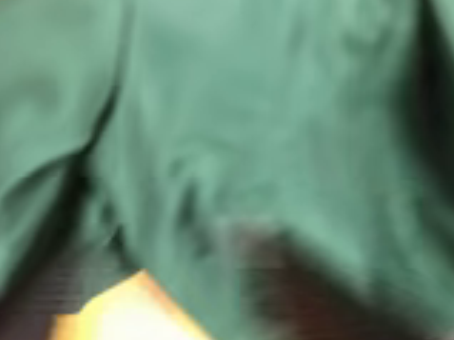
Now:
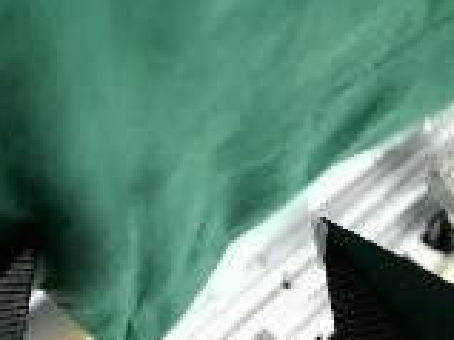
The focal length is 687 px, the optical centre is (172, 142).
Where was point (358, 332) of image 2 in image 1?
on the gripper
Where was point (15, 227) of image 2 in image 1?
moved
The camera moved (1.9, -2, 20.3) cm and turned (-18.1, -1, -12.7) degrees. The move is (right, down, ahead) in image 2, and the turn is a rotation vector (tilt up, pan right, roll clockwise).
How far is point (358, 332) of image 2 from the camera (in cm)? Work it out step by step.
Same point in image 1: it moves with the camera, so can't triangulate
Estimated depth: about 11.8 cm
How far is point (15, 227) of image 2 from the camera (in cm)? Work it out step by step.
Same point in image 1: it moved, so can't triangulate
Estimated depth: about 13.4 cm
